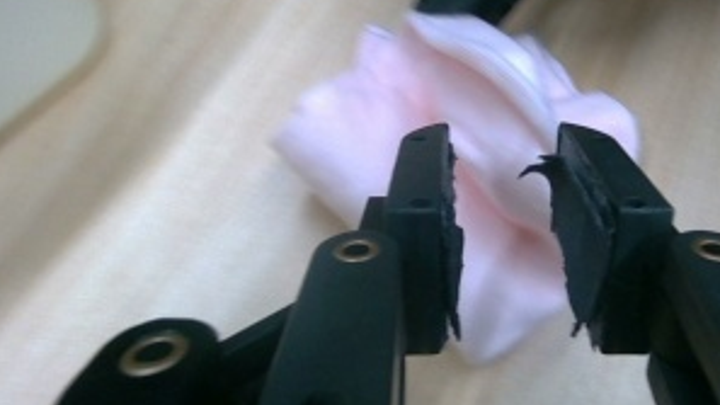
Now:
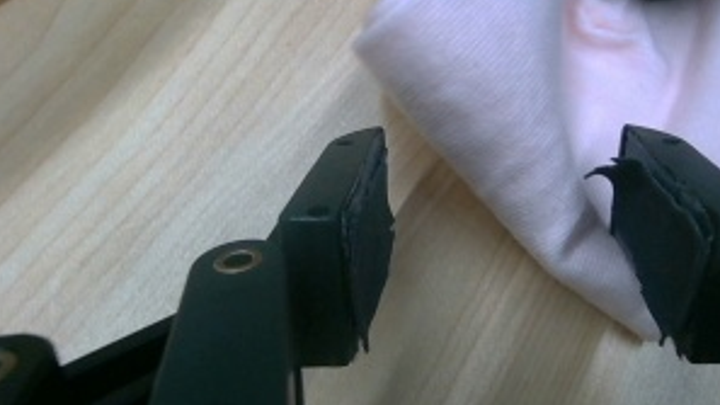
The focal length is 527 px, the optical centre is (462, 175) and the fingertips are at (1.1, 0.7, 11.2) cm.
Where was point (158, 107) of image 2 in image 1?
[145, 209]
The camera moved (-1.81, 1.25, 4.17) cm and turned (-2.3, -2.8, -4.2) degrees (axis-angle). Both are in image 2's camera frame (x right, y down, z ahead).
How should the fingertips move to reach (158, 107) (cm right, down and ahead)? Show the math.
Same point in image 1: (145, 209)
Lens distortion: small
With the camera's turn undone = (145, 209) rotated by (2.3, 2.8, 4.2) degrees = (179, 165)
Shift in y = 165 − 107 = 58 px
Pixels from centre = 165 − 175 = -10 px
Depth = (focal length × move down − pixels from centre × move ahead) ÷ shift = (527 × 1.25 − (-10) × 4.17) ÷ 58 = (658.75 − (-41.7)) ÷ 58 = 700.45 ÷ 58 = 12.1 cm
Right of the camera = (x − centre x) × depth ÷ focal length = (158 − 462) × 12.1 ÷ 527 = -7.0 cm
Down from the camera = (y − centre y) × depth ÷ focal length = (107 − 175) × 12.1 ÷ 527 = -1.6 cm
Offset = (right, down, depth) − fingertips = (-7.0, -1.6, 12.1) − (1.1, 0.7, 11.2) = (-8.1, -2.3, 0.9) cm
Between the fingers? no
